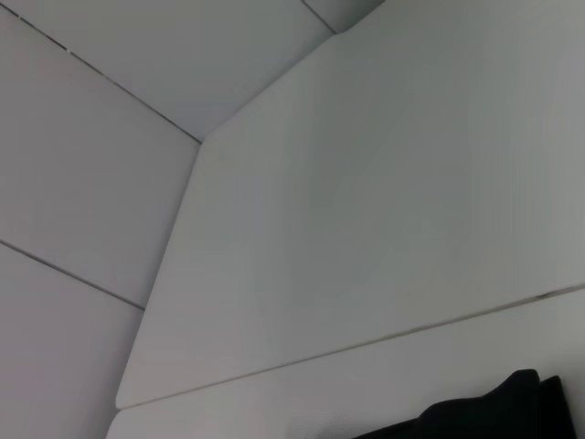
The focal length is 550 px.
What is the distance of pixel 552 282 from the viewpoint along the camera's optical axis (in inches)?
15.82

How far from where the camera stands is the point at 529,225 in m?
0.442

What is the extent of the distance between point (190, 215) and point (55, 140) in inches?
10.20

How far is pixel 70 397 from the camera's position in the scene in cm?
84.6

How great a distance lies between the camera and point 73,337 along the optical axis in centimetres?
87.8

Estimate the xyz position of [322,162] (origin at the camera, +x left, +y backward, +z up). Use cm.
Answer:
(-3.3, -74.7, 8.0)

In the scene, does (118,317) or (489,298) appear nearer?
(489,298)

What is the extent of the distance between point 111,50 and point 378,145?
1.929 feet

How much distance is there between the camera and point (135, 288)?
97.3 cm

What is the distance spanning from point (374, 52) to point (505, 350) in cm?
51.5

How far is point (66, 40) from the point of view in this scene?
99.0cm

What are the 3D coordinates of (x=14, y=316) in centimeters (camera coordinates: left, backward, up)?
(42.1, -82.9, -14.2)

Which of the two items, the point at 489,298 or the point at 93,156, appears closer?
the point at 489,298

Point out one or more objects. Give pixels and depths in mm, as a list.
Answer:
- shirt (494, 412): 373 mm

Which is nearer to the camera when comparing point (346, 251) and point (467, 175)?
point (467, 175)

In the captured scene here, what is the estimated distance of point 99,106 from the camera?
102.8cm

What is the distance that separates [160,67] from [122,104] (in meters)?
0.111

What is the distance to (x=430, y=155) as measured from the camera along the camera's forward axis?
58.0cm
